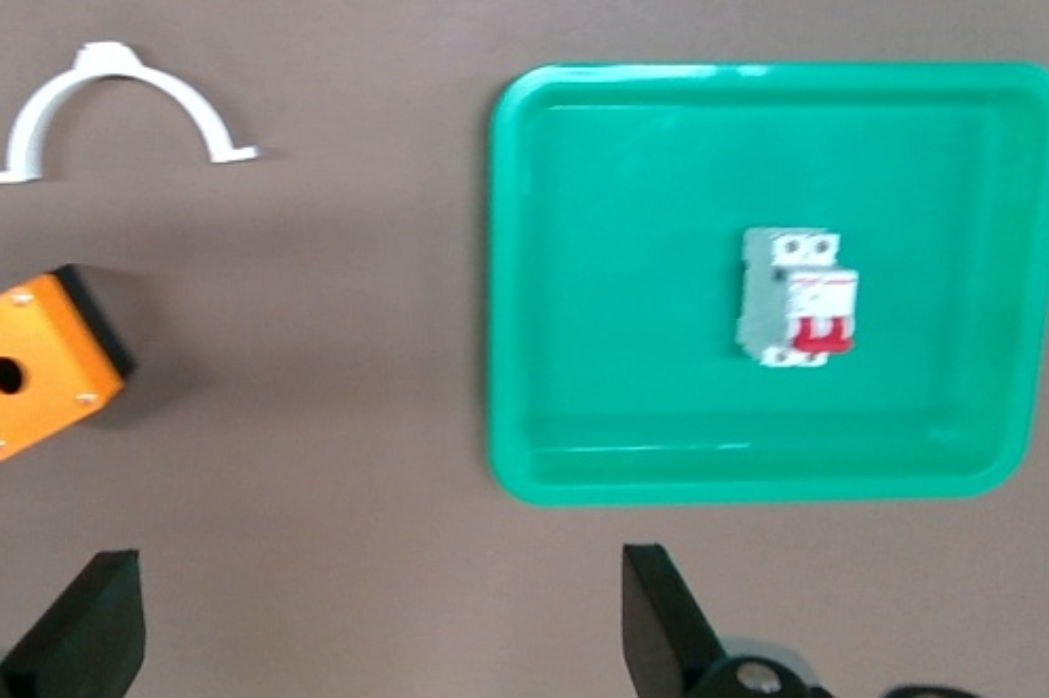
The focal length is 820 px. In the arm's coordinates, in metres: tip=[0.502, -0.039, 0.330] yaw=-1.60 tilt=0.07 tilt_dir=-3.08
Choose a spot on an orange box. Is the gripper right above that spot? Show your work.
Orange box: at (30, 361)
Going straight down, the gripper lands at: (408, 261)
Gap right in the image ≈ -0.201 m
Gap up in the image ≈ -0.039 m
Image right, in the arm's axes = (cos(yaw), sin(yaw)) = (cos(-1.60), sin(-1.60)) = (-0.029, -1.000)
Image up, in the arm's axes = (-sin(yaw), cos(yaw)) = (1.000, -0.029)
Move = gap right * image right + gap up * image up = -0.201 * (-0.029, -1.000) + (-0.039) * (1.000, -0.029) = (-0.033, 0.202) m
Target = tip + move = (0.502, -0.039) + (-0.033, 0.202) = (0.469, 0.163) m
Distance to move = sqrt((-0.033)^2 + 0.202^2) = 0.205 m
Lined up (within 0.02 m)? 0.205 >= 0.02, so no
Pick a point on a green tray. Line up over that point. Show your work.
Green tray: at (634, 171)
Going straight down, the gripper lands at: (408, 261)
Gap right in the image ≈ 0.135 m
Gap up in the image ≈ 0.052 m
Image right, in the arm's axes = (cos(yaw), sin(yaw)) = (cos(-1.60), sin(-1.60)) = (-0.029, -1.000)
Image up, in the arm's axes = (-sin(yaw), cos(yaw)) = (1.000, -0.029)
Move = gap right * image right + gap up * image up = 0.135 * (-0.029, -1.000) + 0.052 * (1.000, -0.029) = (0.048, -0.137) m
Target = tip + move = (0.502, -0.039) + (0.048, -0.137) = (0.550, -0.176) m
Distance to move = sqrt(0.048^2 + (-0.137)^2) = 0.145 m
Already lined up (within 0.02 m)? 0.145 >= 0.02, so no
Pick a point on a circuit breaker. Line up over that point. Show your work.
Circuit breaker: at (798, 302)
Going straight down, the gripper lands at: (408, 261)
Gap right in the image ≈ 0.211 m
Gap up in the image ≈ -0.015 m
Image right, in the arm's axes = (cos(yaw), sin(yaw)) = (cos(-1.60), sin(-1.60)) = (-0.029, -1.000)
Image up, in the arm's axes = (-sin(yaw), cos(yaw)) = (1.000, -0.029)
Move = gap right * image right + gap up * image up = 0.211 * (-0.029, -1.000) + (-0.015) * (1.000, -0.029) = (-0.021, -0.211) m
Target = tip + move = (0.502, -0.039) + (-0.021, -0.211) = (0.481, -0.250) m
Distance to move = sqrt((-0.021)^2 + (-0.211)^2) = 0.212 m
Already lined up (within 0.02 m)? 0.212 >= 0.02, so no
